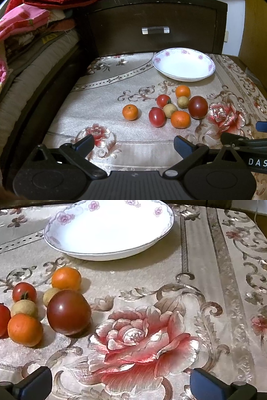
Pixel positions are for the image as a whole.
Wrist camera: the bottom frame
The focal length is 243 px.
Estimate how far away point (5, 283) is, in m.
0.290
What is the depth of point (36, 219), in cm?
40.3
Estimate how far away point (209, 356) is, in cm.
19.9
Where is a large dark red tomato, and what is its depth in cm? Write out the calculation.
Position in the image: (68, 312)
Opposite edges: (68, 289), (68, 335)
Size in the image = 335 - 289 = 46 px
True size ≈ 4.2 cm
Distance = focal length · true size / size in the image = 243 · 4.2 / 46 = 22.2 cm
